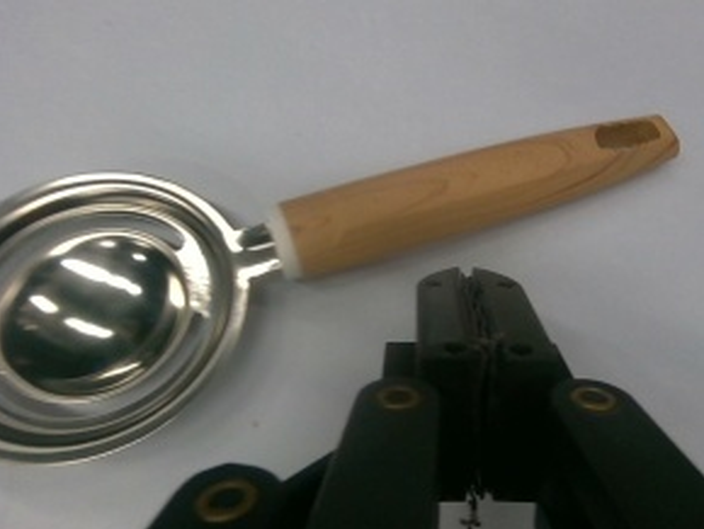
- Hey, how wide's the wooden handle near column 360, row 222? [cm]
= 2.0
- what is distance of the wooden handle near column 360, row 222 to the camera
[cm]
= 12.9
